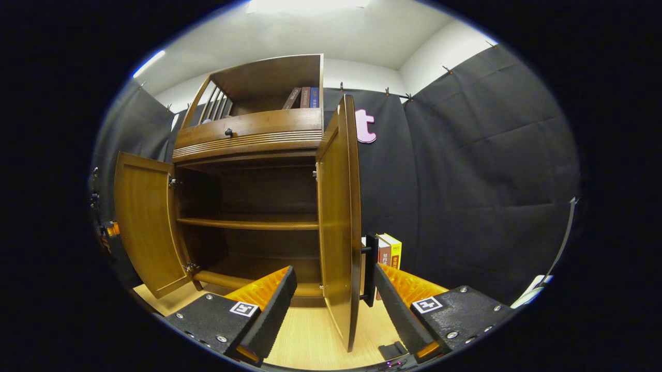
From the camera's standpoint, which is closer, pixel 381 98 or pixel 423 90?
pixel 423 90

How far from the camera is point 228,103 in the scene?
2.580 feet

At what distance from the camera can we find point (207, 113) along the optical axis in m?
0.622

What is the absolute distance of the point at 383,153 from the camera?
3.463 ft

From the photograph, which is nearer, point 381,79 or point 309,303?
point 309,303

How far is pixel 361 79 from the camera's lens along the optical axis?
152.7cm

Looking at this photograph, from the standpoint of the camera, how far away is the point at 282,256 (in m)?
0.773

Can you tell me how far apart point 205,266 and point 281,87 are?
118.1cm

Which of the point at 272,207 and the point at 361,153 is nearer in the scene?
the point at 272,207

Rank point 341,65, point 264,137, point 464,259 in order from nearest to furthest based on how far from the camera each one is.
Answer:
1. point 264,137
2. point 464,259
3. point 341,65

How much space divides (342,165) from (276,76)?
0.842 meters

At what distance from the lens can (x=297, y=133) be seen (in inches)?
16.94

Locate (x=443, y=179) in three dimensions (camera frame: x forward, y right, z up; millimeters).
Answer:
(866, 698, 75)

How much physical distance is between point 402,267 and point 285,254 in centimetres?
81.8

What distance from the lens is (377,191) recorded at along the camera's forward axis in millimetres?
1032

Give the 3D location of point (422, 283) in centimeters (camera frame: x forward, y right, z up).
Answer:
(9.0, 6.6, -7.8)

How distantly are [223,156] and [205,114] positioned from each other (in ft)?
1.741

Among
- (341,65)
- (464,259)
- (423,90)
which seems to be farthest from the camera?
(341,65)

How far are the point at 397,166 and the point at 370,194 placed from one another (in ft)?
0.963

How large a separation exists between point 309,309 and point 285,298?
1.725 ft

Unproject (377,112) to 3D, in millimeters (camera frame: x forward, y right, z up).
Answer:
(1082, 339, 655)

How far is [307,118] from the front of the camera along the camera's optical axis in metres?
0.440

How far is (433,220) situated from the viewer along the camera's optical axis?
927mm
